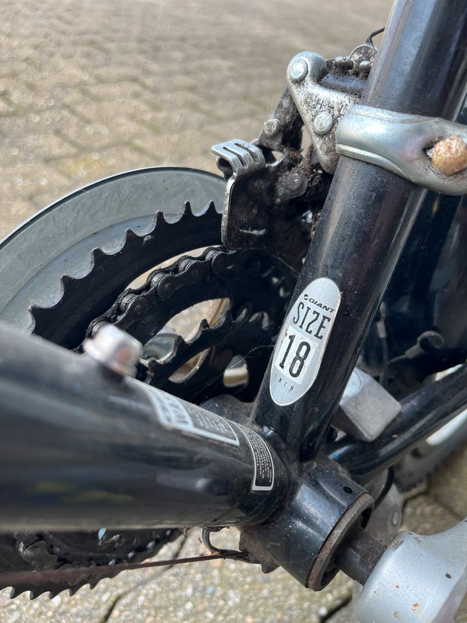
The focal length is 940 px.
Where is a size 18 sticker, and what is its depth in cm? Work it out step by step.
Location: (303, 341)
Edges: (279, 404), (326, 277)
Size in the image = √((326 − 279)² + (404 − 277)²) = 135 px
Actual size ≈ 4.4 cm
Depth = focal length × actual size ÷ size in the image = 940 × 4.4 ÷ 135 = 30.6 cm
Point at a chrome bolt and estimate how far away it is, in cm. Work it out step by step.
Location: (115, 350)
Edges: (87, 339), (137, 363)
Size in the image = √((137 − 87)² + (363 − 339)²) = 55 px
Actual size ≈ 1.4 cm
Depth = focal length × actual size ÷ size in the image = 940 × 1.4 ÷ 55 = 23.9 cm
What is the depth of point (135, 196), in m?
0.361
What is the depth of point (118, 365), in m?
0.242
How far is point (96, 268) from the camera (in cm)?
32.0
